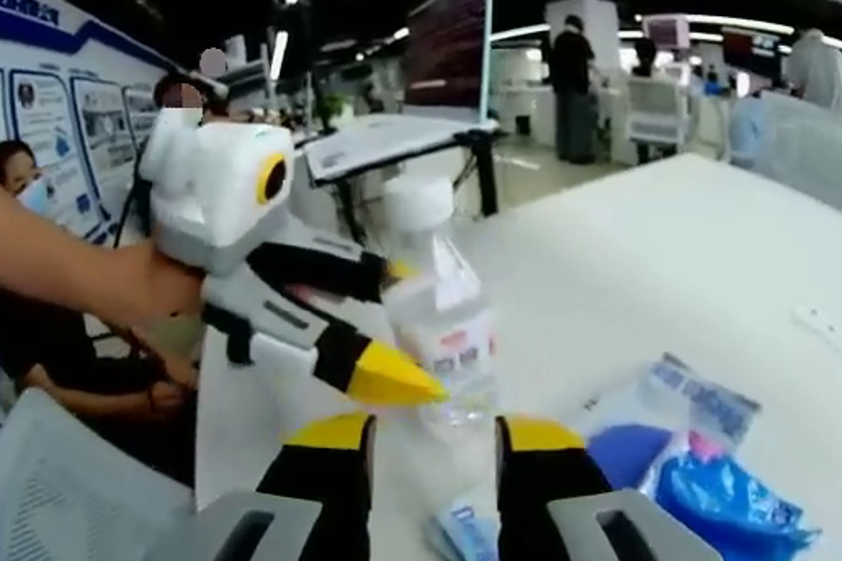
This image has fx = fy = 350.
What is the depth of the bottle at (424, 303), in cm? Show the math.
Actual size ≈ 4.8 cm
Edges: (389, 314), (481, 287)
Apparent size = √((481 - 389)² + (314 - 287)²) = 96 px
Depth = focal length · actual size / apparent size = 350 · 4.8 / 96 = 17.5 cm
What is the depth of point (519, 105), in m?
4.223
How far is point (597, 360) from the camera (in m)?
0.259
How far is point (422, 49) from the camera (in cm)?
59.6
